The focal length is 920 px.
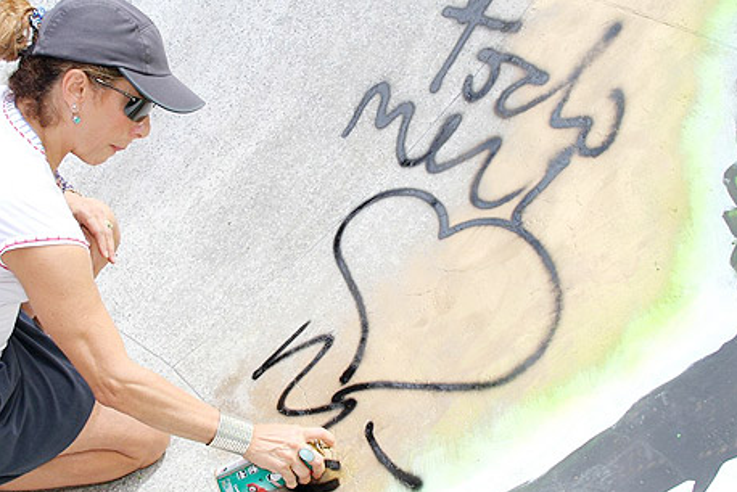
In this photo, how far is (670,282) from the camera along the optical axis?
9.78ft

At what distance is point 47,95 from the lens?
6.92 feet

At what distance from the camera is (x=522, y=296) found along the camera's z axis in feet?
10.2

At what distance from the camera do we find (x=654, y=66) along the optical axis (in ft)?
11.3

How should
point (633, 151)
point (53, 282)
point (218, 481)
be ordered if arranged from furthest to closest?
point (633, 151), point (218, 481), point (53, 282)

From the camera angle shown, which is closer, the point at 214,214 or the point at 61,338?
the point at 61,338

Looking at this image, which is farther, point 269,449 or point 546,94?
point 546,94

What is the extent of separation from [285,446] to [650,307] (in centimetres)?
127

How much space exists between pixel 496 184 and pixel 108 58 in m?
1.74

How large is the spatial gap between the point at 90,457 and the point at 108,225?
0.74 m

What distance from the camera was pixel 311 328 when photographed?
329 centimetres

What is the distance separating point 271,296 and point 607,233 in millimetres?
1217

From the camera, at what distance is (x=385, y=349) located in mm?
3138

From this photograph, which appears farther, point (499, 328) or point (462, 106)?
point (462, 106)

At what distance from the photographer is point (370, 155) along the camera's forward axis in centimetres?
367

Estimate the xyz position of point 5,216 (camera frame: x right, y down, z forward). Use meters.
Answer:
(-0.82, -0.07, 2.02)

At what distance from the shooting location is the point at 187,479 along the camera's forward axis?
2.98m

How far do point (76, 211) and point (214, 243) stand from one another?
33.9 inches

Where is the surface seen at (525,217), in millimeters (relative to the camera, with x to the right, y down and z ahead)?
(547, -99, 3273)

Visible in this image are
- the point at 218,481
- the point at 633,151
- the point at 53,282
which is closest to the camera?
the point at 53,282

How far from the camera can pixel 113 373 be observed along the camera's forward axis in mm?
2158

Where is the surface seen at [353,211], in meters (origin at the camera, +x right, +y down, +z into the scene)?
(-0.06, -0.13, 3.55)

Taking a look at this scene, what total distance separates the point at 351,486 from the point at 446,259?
88 centimetres
